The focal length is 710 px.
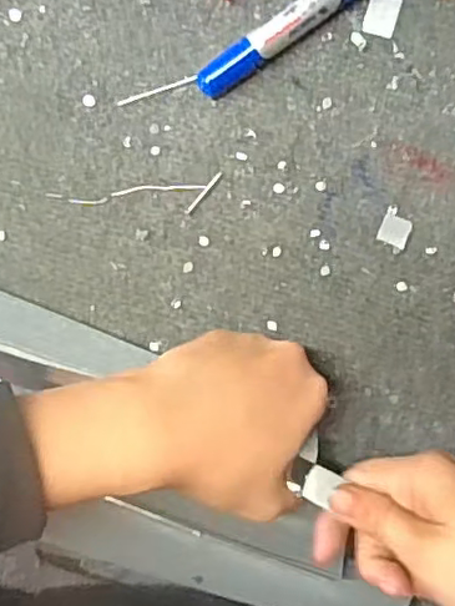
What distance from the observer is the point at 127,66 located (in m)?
0.368

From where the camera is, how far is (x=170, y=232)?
0.387m

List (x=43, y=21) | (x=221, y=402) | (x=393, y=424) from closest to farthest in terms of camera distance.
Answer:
(x=221, y=402), (x=43, y=21), (x=393, y=424)

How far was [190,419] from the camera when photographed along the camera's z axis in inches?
12.35

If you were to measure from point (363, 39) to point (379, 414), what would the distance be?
0.677 feet

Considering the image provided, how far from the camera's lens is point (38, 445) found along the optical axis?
0.284 m

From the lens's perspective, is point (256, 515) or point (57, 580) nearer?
point (256, 515)

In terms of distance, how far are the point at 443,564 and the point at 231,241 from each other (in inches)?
7.34

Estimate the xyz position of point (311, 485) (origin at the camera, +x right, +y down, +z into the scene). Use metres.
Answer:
(0.041, 0.087, 0.354)

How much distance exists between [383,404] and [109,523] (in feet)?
0.566

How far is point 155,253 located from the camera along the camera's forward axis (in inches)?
15.32

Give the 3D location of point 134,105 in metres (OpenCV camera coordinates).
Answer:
(-0.049, -0.105, 0.372)

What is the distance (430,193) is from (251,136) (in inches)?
4.04

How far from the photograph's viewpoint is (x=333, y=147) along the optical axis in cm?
37.3

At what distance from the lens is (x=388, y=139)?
1.218 feet

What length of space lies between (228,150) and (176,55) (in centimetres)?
5.7

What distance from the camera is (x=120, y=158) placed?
379 millimetres

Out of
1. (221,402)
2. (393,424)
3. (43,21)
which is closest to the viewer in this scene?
(221,402)

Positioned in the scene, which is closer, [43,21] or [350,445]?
[43,21]

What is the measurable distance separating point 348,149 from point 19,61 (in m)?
0.179

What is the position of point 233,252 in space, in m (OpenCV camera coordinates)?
(0.004, -0.028, 0.387)

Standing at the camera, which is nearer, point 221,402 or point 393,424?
point 221,402

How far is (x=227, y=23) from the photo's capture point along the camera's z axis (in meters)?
0.361
